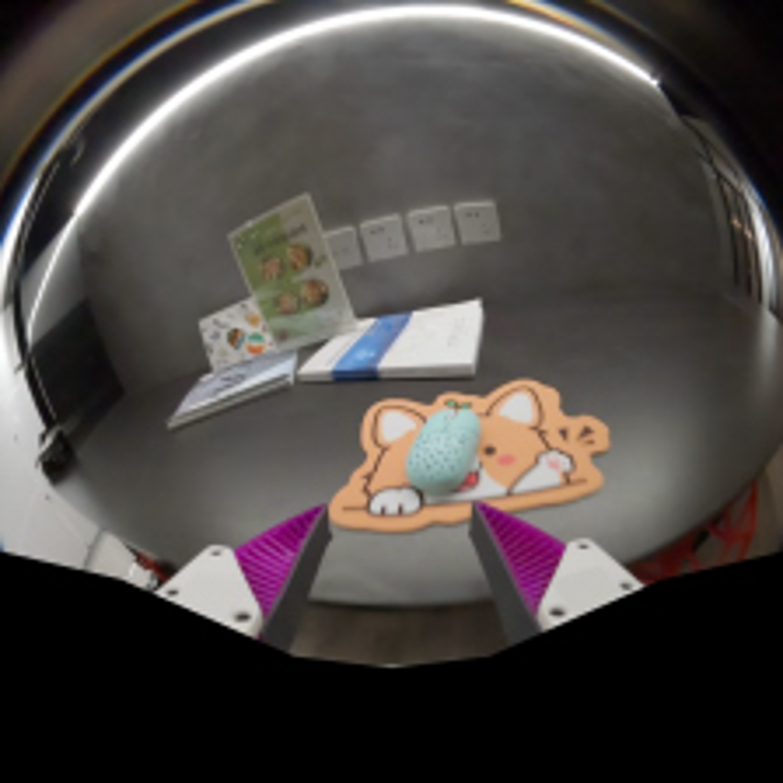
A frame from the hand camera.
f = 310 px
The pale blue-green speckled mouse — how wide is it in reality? 6cm
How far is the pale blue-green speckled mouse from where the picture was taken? 26cm
